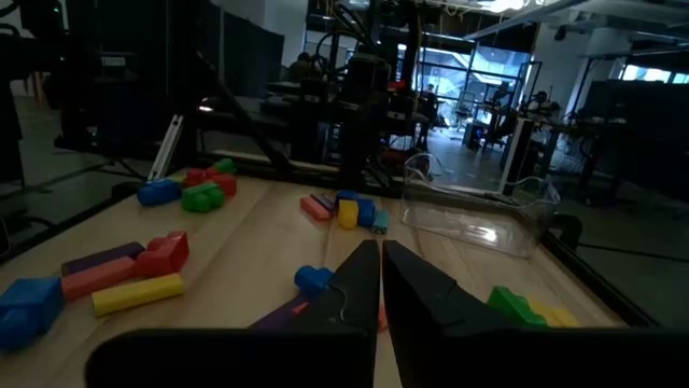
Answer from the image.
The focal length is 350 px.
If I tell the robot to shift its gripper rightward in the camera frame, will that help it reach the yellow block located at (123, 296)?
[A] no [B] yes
A
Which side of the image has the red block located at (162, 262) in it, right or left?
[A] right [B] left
B
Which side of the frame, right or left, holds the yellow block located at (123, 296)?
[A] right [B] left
B
